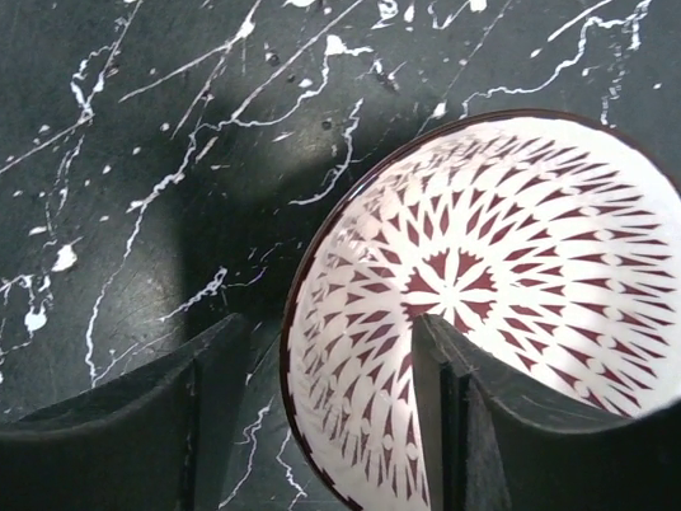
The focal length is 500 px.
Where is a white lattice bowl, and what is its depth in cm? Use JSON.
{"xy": [525, 226], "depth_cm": 15.7}
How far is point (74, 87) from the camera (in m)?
0.14
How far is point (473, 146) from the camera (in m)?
0.12
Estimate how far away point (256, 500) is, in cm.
18.5
